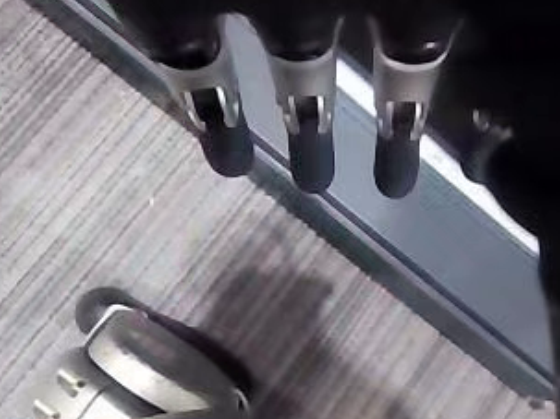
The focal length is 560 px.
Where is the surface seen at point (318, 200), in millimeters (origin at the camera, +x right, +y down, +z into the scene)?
(36, -8, 509)

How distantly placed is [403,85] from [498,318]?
38.9cm

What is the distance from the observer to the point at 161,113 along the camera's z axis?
63.3cm

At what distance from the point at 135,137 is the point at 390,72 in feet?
1.691

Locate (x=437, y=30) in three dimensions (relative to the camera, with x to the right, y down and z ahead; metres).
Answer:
(0.031, -0.035, 0.114)

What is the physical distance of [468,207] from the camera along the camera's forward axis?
19.57 inches

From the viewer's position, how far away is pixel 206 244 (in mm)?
605

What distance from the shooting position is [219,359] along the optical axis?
58.0 cm

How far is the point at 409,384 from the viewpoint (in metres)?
0.586

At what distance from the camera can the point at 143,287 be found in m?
0.592

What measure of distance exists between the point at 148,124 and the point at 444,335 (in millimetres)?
382

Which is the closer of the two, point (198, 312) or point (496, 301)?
point (496, 301)

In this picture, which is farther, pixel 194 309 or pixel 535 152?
pixel 194 309

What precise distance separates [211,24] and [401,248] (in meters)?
0.393

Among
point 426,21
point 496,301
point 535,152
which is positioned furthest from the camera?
point 496,301

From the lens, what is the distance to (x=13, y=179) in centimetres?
60.6

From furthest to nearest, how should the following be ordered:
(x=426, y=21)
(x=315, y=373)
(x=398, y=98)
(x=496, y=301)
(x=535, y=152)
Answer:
(x=315, y=373) > (x=496, y=301) > (x=398, y=98) > (x=426, y=21) > (x=535, y=152)

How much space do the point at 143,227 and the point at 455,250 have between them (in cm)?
31.4

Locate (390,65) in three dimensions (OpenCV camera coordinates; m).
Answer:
(0.026, -0.033, 0.137)

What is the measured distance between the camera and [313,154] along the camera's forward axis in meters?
0.181

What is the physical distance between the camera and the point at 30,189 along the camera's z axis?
1.986ft

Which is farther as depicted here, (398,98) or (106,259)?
(106,259)

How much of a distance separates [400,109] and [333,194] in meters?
0.345
